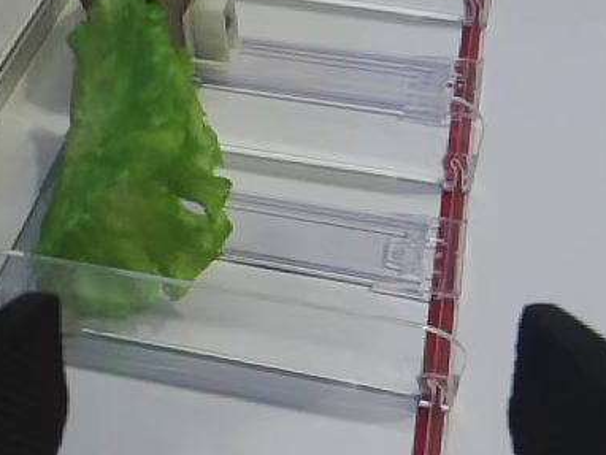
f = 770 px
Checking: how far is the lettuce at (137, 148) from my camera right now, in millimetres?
Its depth is about 277 mm.
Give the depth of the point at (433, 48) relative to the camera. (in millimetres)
Maybe 414 mm.
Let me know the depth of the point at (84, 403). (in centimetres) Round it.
That's 30 cm.
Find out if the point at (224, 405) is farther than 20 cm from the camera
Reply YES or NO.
YES.
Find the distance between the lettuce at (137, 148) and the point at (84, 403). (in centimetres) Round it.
Straight line: 10 cm.
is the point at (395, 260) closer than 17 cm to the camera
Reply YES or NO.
NO.
